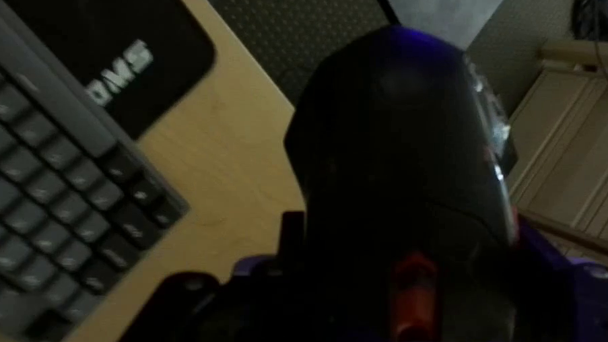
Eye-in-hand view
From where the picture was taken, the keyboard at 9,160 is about 27.1 centimetres away.
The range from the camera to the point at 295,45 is 134.4 centimetres.
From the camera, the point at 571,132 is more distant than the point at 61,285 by 153.4 centimetres.
